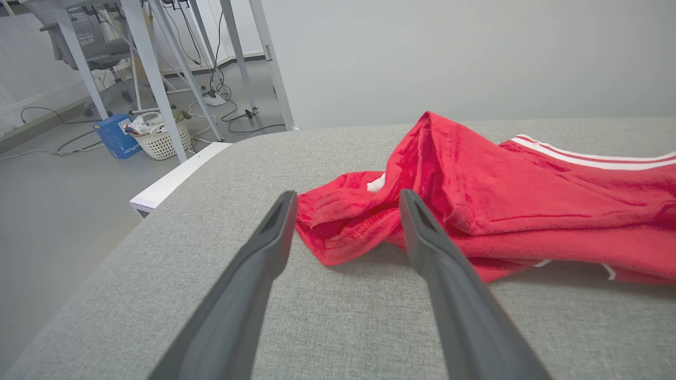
pixel 437,263 camera distance ... 0.07 meters
farther from camera (pixel 379,367 vs pixel 148,202) ... pixel 148,202
farther from viewpoint pixel 554,365 vs pixel 499,111 ... pixel 499,111
pixel 355,81 range from camera ... 0.59 meters
